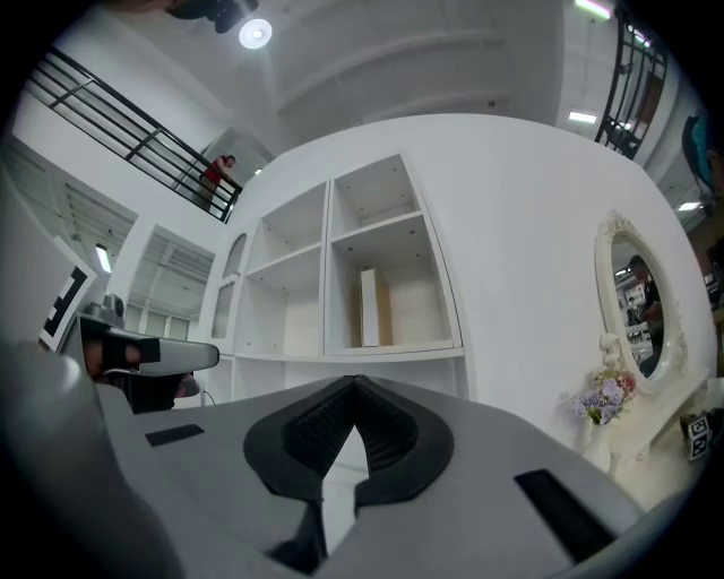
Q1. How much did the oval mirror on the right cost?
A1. I can't tell what the mirror cost from this photo.

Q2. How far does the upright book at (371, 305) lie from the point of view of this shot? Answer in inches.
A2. 17.5 inches

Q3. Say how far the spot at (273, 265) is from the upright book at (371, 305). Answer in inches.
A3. 15.0 inches

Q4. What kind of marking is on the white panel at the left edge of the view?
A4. A bold black-and-white marker pattern

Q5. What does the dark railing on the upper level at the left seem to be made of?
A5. Black-painted metal

